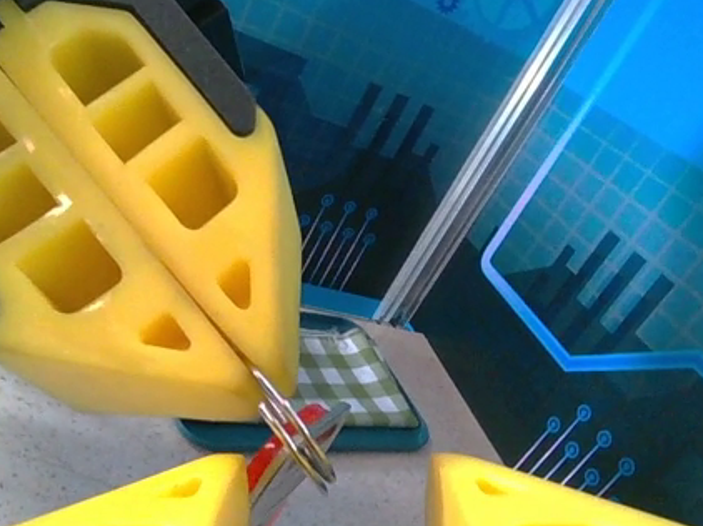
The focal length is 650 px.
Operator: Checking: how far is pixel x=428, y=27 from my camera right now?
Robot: The depth is 79.7 centimeters.
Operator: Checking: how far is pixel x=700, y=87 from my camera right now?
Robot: The depth is 70.5 centimeters.
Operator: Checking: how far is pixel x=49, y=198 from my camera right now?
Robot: The depth is 8.9 centimeters.
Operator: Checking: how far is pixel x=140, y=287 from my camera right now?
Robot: The depth is 8.5 centimeters.
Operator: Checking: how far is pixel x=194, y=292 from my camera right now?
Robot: The depth is 8.7 centimeters.
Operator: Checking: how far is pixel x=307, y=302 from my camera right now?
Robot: The depth is 96.5 centimeters.
